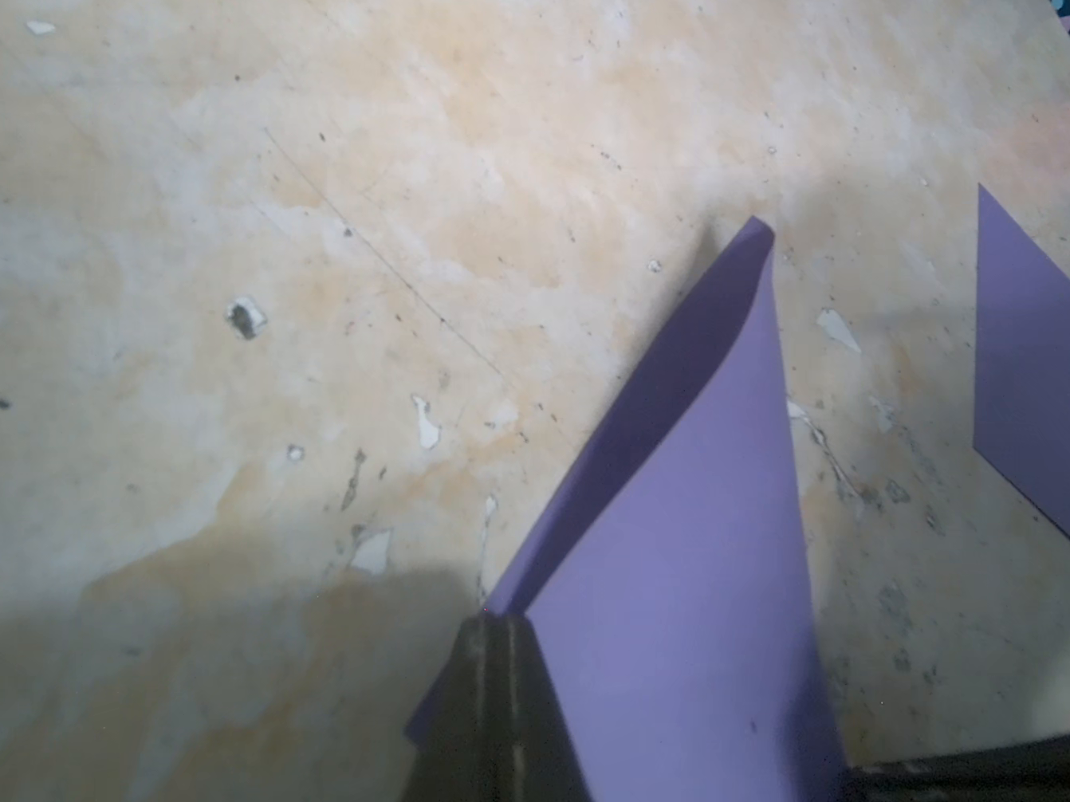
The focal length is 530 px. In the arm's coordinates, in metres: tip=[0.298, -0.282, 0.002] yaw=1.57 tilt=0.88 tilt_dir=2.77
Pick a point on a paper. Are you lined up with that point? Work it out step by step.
Paper: pixel (674, 522)
Going straight down, the gripper lands at: (501, 640)
Error right in the image ~ 0.037 m
Error up in the image ~ 0.019 m
Image right, in the arm's axes = (cos(yaw), sin(yaw)) = (cos(1.57), sin(1.57)) = (0.001, 1.000)
Image up, in the arm's axes = (-sin(yaw), cos(yaw)) = (-1.000, 0.001)
Move = error right * image right + error up * image up = 0.037 * (0.001, 1.000) + 0.019 * (-1.000, 0.001) = (-0.019, 0.037) m
Target = tip + move = (0.298, -0.282) + (-0.019, 0.037) = (0.279, -0.245) m
Distance to move = sqrt((-0.019)**2 + 0.037**2) = 0.042 m
Lined up (within 0.02 m)? 0.042 >= 0.02, so no
